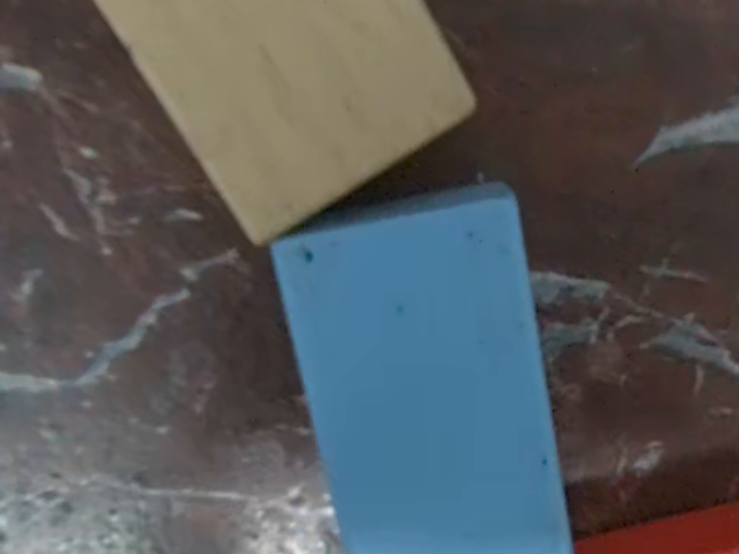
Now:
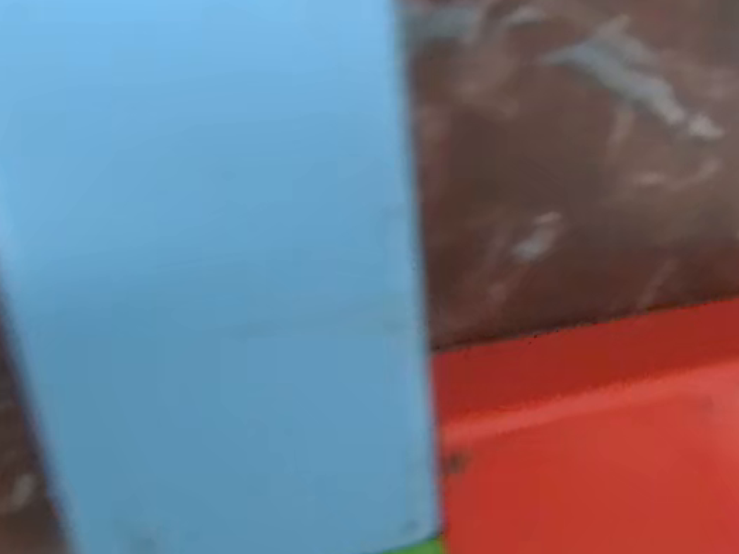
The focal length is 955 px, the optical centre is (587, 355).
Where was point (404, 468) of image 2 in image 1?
out of view
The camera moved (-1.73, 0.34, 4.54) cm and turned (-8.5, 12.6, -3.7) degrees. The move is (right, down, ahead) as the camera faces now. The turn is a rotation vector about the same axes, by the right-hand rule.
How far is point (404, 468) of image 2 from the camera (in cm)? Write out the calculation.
Match in image 1: out of view, so can't triangulate
Depth by eye ≈ 8.1 cm
